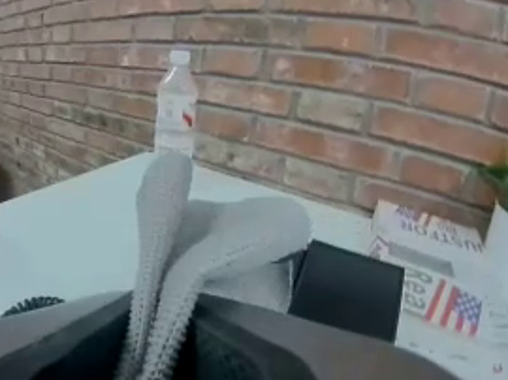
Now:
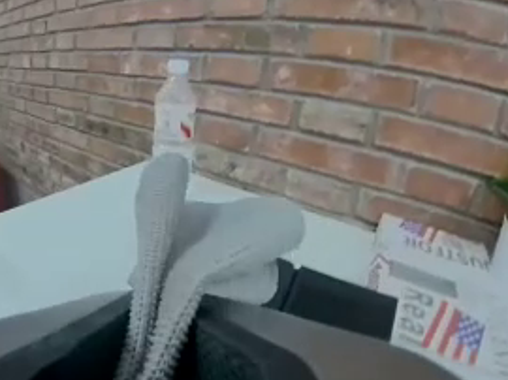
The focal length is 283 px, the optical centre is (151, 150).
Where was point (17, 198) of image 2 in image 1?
[12, 191]
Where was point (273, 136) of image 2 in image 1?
[272, 126]
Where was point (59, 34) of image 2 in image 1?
[55, 27]
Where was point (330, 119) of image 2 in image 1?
[327, 109]
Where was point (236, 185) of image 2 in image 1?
[235, 174]
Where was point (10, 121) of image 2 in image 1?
[4, 115]
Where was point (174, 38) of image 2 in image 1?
[173, 31]
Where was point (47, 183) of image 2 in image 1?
[43, 176]
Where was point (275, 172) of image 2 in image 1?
[274, 161]
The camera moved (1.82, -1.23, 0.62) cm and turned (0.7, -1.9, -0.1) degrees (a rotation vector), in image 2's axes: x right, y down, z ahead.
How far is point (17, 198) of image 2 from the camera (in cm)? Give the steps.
Match in image 1: (12, 191)
Lens distortion: too large to triangulate
Depth: about 137.9 cm
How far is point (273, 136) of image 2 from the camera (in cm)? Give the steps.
Match in image 1: (272, 126)
Lens distortion: too large to triangulate
Depth: about 47.0 cm
